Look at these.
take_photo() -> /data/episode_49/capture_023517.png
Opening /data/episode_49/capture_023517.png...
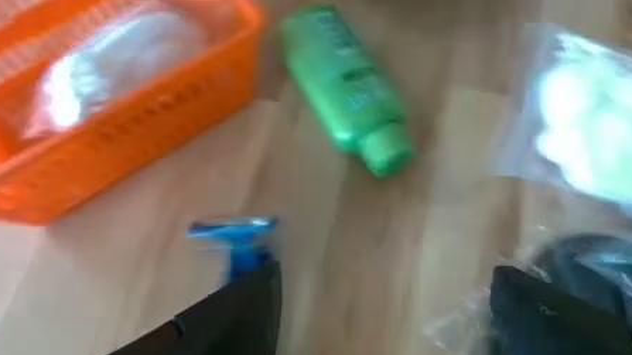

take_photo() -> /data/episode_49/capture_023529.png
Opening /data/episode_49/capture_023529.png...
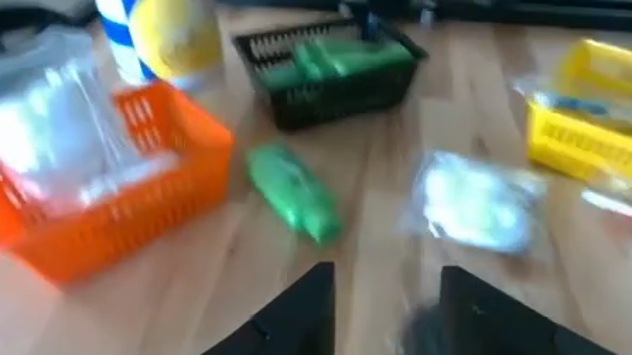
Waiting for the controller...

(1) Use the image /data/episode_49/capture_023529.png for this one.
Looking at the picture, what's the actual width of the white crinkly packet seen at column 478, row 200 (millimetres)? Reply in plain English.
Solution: The white crinkly packet seen at column 478, row 200: about 87 mm.
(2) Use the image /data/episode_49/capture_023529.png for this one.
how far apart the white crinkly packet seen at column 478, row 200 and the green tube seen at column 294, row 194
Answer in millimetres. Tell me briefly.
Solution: Close to 127 mm.
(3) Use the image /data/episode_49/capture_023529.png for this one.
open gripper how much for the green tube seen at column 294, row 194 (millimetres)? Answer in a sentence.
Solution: It's about 40 mm across.
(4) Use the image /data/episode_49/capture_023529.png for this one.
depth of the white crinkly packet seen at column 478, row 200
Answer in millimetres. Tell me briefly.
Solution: Somewhere near 317 mm.
